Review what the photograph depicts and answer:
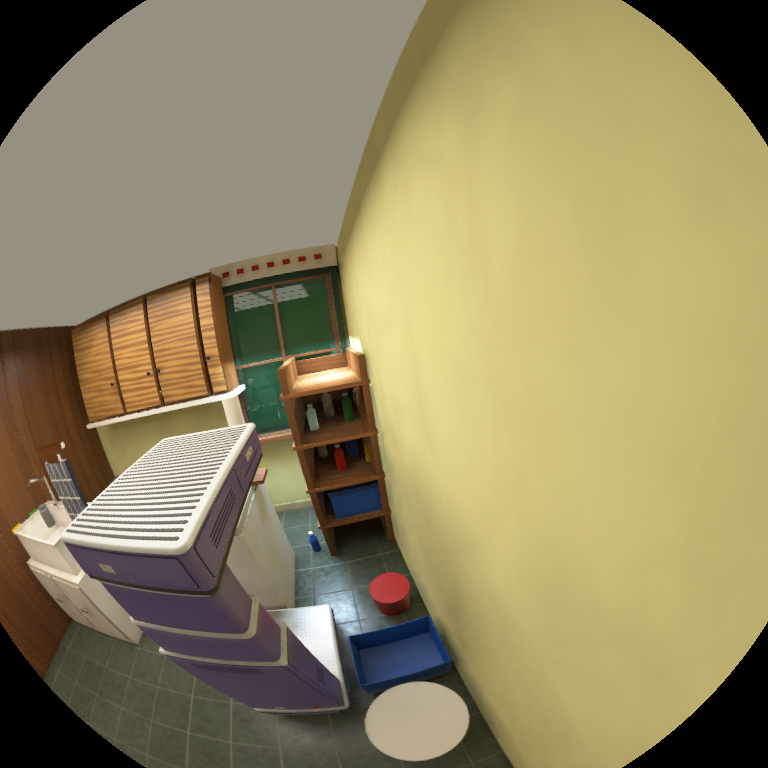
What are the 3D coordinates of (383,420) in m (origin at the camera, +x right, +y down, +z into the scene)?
(-0.003, 0.214, 1.585)

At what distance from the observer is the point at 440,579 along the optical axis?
3.206ft

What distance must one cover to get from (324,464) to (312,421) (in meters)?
0.466

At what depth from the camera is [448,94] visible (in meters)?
0.297

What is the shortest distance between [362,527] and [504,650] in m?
2.047

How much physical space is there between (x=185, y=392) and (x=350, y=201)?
1.941m

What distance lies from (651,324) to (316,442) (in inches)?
71.27

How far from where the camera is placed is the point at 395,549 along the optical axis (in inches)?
78.72

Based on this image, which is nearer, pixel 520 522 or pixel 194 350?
pixel 520 522

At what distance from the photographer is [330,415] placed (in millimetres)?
2244

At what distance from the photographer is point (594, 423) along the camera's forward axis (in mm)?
252

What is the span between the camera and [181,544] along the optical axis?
34.3 centimetres

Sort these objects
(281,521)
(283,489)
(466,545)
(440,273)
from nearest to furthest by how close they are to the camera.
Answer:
(440,273) < (466,545) < (281,521) < (283,489)

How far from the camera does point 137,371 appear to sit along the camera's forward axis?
171.1 centimetres

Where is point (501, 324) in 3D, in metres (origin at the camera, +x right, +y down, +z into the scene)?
(0.189, -0.096, 0.403)

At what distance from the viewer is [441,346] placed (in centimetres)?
64.4

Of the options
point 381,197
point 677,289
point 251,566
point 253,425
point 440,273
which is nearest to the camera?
point 677,289

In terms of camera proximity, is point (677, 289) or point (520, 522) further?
point (520, 522)

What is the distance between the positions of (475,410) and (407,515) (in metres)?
1.124

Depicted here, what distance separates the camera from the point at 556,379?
0.308 m

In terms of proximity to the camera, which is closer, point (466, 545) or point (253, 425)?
point (466, 545)

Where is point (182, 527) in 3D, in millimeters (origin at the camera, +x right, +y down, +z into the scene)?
(-407, 290, 390)

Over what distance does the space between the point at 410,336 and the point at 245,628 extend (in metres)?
0.977
